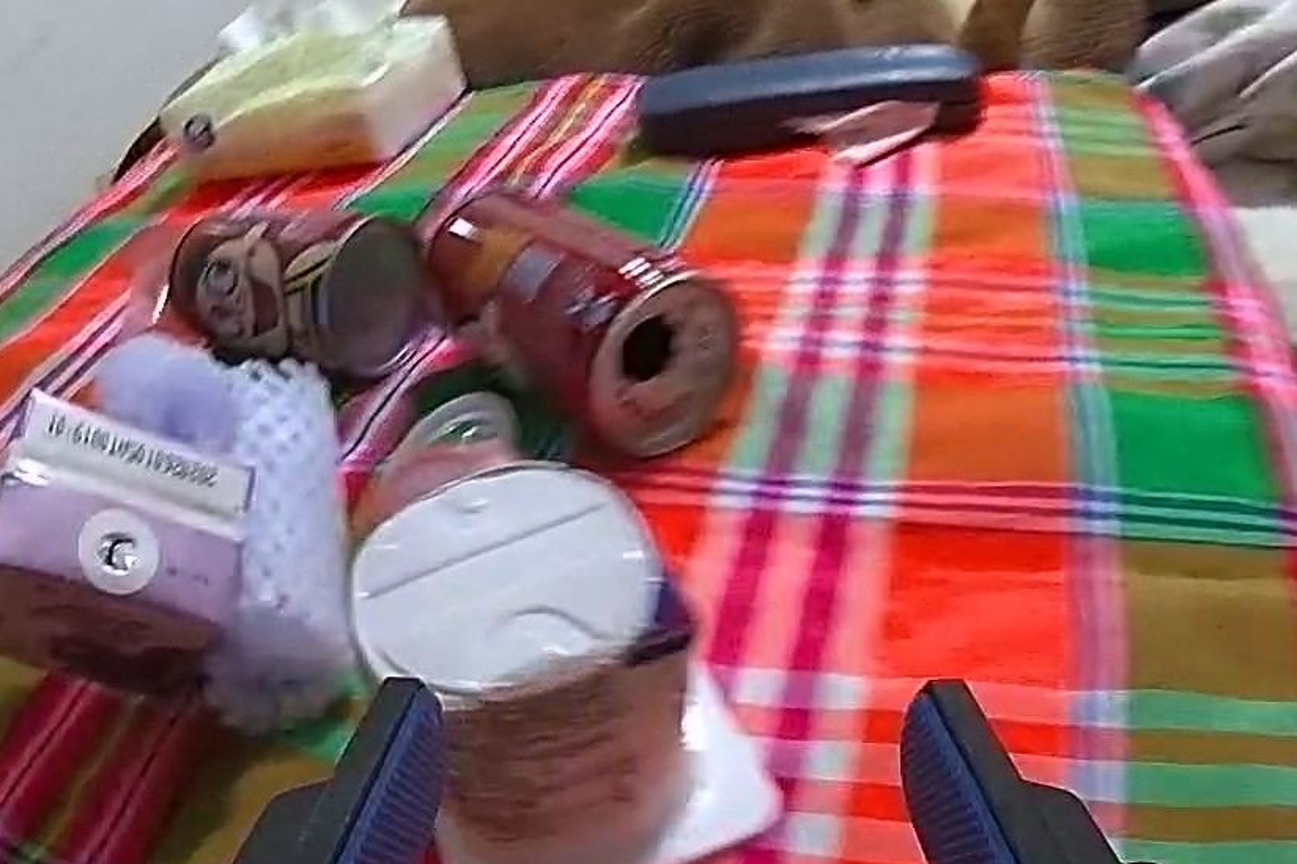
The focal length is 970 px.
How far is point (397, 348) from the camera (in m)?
0.297
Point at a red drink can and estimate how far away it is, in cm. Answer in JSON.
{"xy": [628, 337], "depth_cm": 22.6}
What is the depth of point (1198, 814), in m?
0.148
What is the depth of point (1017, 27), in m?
0.515
